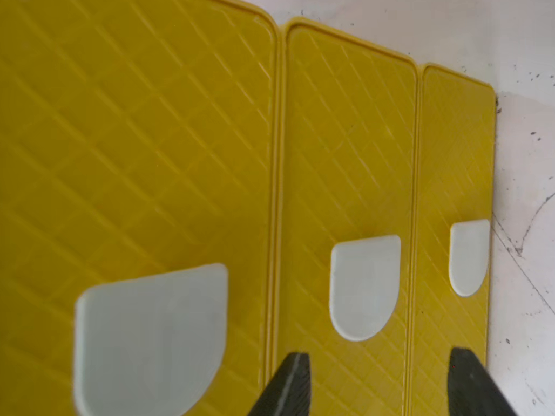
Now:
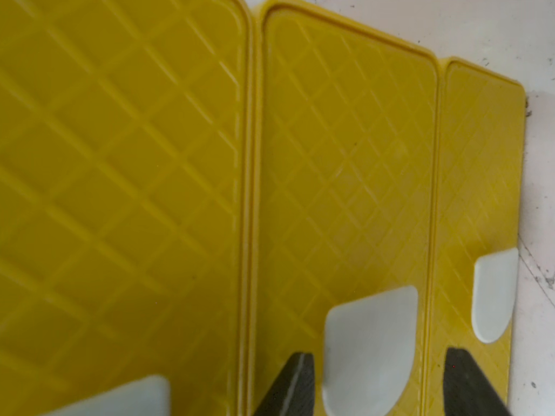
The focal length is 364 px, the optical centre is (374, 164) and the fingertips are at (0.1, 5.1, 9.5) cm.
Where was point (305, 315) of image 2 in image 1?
[316, 251]
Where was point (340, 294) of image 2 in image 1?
[341, 237]
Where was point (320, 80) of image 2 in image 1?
[326, 77]
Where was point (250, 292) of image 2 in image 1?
[277, 225]
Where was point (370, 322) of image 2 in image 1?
[364, 259]
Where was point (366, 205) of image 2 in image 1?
[360, 172]
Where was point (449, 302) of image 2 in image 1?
[431, 261]
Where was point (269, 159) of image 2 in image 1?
[290, 131]
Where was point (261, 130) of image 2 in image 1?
[285, 110]
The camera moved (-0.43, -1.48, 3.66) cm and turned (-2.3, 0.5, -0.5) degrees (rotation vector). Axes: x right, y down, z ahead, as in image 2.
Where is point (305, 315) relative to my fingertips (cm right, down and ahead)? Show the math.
Same point in image 1: (316, 251)
Lens distortion: small
Corrected for the turn = (316, 251) rotated by (2.3, -0.5, 0.5) degrees = (313, 235)
Shift in y = 235 − 315 = -80 px
Pixels from centre = 235 − 164 = 71 px
Depth = (focal length × move down − pixels from centre × move ahead) ÷ shift = (364 × (-1.48) − 71 × 3.66) ÷ (-80) = (-538.72 − 259.86) ÷ (-80) = -798.58 ÷ (-80) = 10.0 cm
Right of the camera ≈ -1.9 cm
Down from the camera ≈ 3.9 cm
From the fingertips = (right, down, depth) − fingertips = (-1.9, 3.9, 10.0) − (0.1, 5.1, 9.5) = (-2.0, -1.2, 0.5) cm
Between the fingers? maybe
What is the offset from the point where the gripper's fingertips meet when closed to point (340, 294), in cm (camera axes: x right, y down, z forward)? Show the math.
Same point in image 1: (341, 237)
Lens distortion: small
Corrected for the turn = (341, 237) rotated by (2.3, -0.5, 0.5) degrees = (337, 222)
Shift in y = 222 − 294 = -72 px
Pixels from centre = 222 − 164 = 58 px
Depth = (focal length × move down − pixels from centre × move ahead) ÷ shift = (364 × (-1.48) − 58 × 3.66) ÷ (-72) = (-538.72 − 212.28) ÷ (-72) = -751 ÷ (-72) = 10.4 cm
Right of the camera ≈ -1.0 cm
Down from the camera ≈ 3.5 cm
From the fingertips = (right, down, depth) − fingertips = (-1.0, 3.5, 10.4) − (0.1, 5.1, 9.5) = (-1.1, -1.6, 0.9) cm
Between the fingers? maybe
